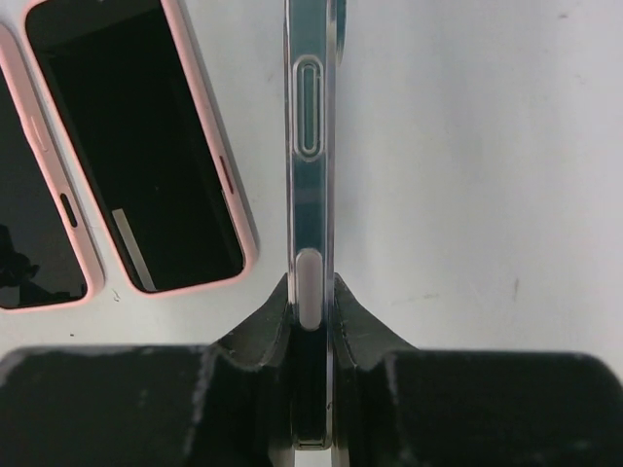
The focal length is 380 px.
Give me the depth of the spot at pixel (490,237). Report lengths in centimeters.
The depth of the spot at pixel (490,237) is 18.9 cm.

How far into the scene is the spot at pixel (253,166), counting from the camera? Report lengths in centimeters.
In this image, the depth of the spot at pixel (253,166) is roughly 19.3 cm.

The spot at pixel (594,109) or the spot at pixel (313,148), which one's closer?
Depth-wise, of the spot at pixel (313,148) and the spot at pixel (594,109), the nearer is the spot at pixel (313,148).

